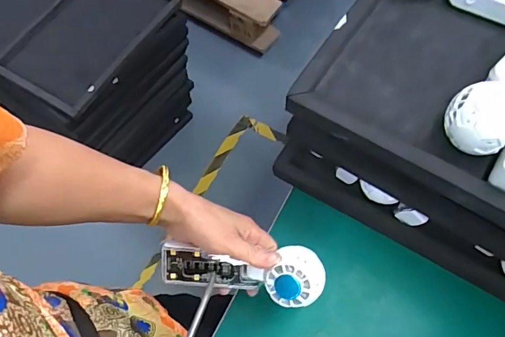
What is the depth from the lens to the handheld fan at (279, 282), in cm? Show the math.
Edge pixels: (161, 273), (326, 278)
Actual size across the line of sight ≈ 17.7 cm
Size in pixels = √((326 − 161)² + (278 − 273)²) = 165 px
Focal length ≈ 410 px
Depth = focal length × actual size / size in pixels = 410 × 17.7 / 165 = 44.0 cm
